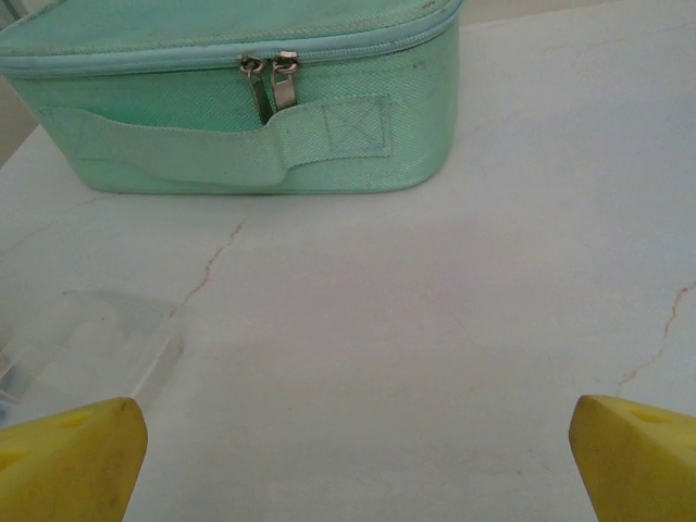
### Need the closer of the spot at [268, 169] and the spot at [636, 334] to the camera. Reply in plain English.
Out of the spot at [268, 169] and the spot at [636, 334], closest to the camera is the spot at [636, 334].

### Measured from the camera, is the spot at [202, 358] farther than the spot at [507, 481]? Reply YES or NO.
YES.

### Ranking the spot at [476, 333] and the spot at [185, 226] by distance from the camera, which comes out farther? Reply in plain English.
Of the spot at [476, 333] and the spot at [185, 226], the one farther from the camera is the spot at [185, 226].

### What distance is the spot at [82, 390] from the camera at? (Unit: mm) Reply in plain English.
The distance between the lens and the spot at [82, 390] is 182 millimetres.

### Find the real distance, not the image one, between the spot at [268, 169] and the spot at [476, 333]. (Unit: mm) Reply in plain English.
Going straight from the spot at [268, 169] to the spot at [476, 333] covers 128 millimetres.

